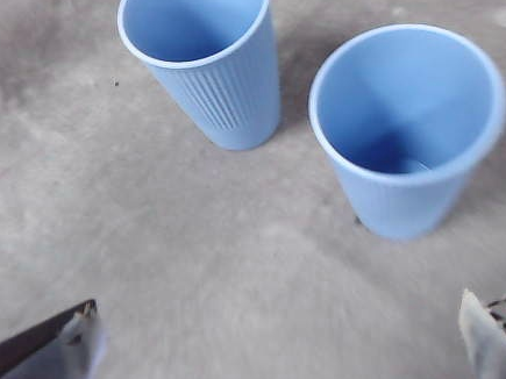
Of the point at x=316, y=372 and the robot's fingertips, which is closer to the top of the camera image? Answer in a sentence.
The robot's fingertips are nearer the top of the camera image than the point at x=316, y=372.
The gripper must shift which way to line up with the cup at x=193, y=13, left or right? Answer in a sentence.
Relative to the gripper, the cup at x=193, y=13 is on the left.
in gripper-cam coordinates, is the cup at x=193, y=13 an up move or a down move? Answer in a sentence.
As shown by the wrist cam, the gripper reaches the cup at x=193, y=13 in aim by moving up.
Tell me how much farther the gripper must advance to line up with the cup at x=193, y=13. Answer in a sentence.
Measured along the approach axis, the fingertips are short of the cup at x=193, y=13 by 22.5cm.
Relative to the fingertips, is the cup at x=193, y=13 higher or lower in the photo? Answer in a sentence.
In the photo, the cup at x=193, y=13 appears higher than the fingertips.
